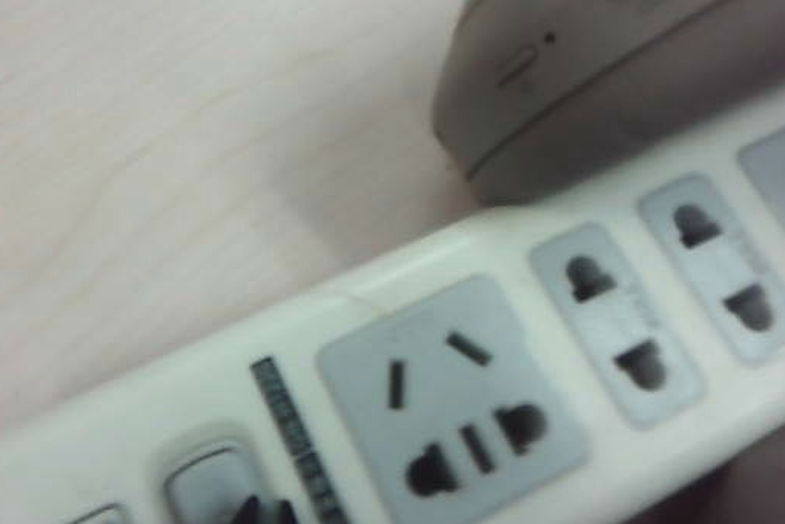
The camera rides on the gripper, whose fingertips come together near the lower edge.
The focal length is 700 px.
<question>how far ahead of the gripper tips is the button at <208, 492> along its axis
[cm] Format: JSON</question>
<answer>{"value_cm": 0.5}</answer>
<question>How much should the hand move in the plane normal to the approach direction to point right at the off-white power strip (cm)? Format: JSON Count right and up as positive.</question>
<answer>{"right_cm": 3.1, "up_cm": 0.5}</answer>
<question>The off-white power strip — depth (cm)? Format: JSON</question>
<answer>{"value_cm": 10.7}</answer>
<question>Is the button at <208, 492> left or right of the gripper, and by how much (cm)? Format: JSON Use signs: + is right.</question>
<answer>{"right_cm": -0.9}</answer>
